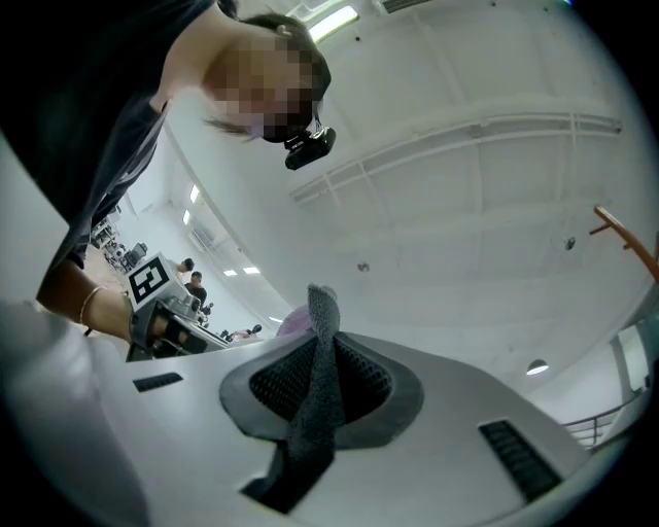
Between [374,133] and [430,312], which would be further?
[430,312]

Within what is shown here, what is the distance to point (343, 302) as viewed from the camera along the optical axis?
3680 millimetres

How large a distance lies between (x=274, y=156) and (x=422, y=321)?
16.402 feet

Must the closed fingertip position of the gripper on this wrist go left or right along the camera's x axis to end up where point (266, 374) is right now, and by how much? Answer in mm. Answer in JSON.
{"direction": "left", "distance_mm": 22}

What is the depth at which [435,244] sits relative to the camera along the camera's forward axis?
234.6 centimetres

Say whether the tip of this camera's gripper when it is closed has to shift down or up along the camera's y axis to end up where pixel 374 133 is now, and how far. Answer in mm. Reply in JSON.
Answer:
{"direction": "up", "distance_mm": 1608}

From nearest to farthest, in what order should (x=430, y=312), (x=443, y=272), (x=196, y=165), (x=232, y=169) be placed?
1. (x=196, y=165)
2. (x=232, y=169)
3. (x=443, y=272)
4. (x=430, y=312)

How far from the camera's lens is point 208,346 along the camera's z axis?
133mm

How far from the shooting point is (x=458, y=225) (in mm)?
1965

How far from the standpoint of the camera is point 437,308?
10.332 ft

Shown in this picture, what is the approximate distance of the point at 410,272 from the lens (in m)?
2.948

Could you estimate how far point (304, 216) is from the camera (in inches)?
115.69

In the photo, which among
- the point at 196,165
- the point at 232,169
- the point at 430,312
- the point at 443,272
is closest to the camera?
the point at 196,165

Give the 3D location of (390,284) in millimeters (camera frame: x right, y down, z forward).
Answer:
(1512, 625, 3392)

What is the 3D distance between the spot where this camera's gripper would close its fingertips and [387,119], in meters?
2.314

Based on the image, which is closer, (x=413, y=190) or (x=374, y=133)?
(x=374, y=133)

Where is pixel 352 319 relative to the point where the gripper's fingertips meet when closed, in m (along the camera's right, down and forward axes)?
(0.741, 1.594, 3.817)

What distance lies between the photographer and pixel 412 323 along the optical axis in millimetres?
3825

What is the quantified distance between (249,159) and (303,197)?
3.622 ft

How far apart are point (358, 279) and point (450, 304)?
225.0cm

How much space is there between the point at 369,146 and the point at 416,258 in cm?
210.8

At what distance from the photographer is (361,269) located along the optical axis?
7.676ft

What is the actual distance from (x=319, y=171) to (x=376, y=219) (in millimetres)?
1234

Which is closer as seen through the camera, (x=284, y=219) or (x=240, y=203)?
(x=240, y=203)

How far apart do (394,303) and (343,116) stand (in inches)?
155.73

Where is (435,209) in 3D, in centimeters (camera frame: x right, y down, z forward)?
(167.0, -72.8, 202.3)

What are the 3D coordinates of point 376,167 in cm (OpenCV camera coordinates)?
(67.1, -117.7, 181.5)
